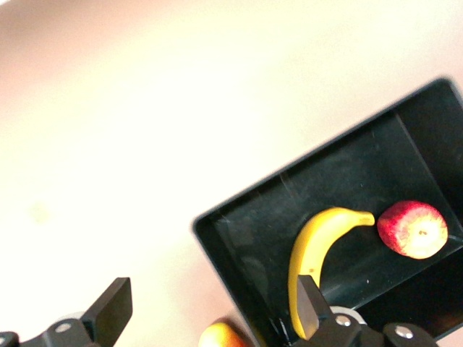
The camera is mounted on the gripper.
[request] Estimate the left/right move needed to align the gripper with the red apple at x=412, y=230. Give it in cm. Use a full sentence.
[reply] Laterally, the red apple at x=412, y=230 lies away from the gripper tips by 22.3 cm to the right.
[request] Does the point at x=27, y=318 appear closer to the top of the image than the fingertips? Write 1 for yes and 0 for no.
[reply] 0.
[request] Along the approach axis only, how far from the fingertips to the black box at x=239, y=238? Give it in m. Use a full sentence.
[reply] Along the tool axis, the black box at x=239, y=238 sits beyond the tool tip by 0.226 m.
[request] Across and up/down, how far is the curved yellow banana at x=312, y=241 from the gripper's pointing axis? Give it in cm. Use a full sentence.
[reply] It's 11.1 cm to the right and 3.8 cm down in the gripper's frame.
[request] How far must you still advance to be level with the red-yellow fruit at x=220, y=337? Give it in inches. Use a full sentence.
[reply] The fingertips would come level with the red-yellow fruit at x=220, y=337 after a forward move of 7.0 in.
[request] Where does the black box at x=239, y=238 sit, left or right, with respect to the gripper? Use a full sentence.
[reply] From the hand's current position, the black box at x=239, y=238 is to the right.
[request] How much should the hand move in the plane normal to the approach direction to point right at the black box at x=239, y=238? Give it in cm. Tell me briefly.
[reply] You'd move 1.8 cm to the right and 4.5 cm down.
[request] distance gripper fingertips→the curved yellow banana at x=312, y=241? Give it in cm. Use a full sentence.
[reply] From the end effector fingertips to the curved yellow banana at x=312, y=241 it is 22.3 cm.
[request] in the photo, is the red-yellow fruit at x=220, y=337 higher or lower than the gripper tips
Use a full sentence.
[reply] The red-yellow fruit at x=220, y=337 is lower in the photo.
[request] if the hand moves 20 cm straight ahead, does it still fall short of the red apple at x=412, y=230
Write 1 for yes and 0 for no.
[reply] 0
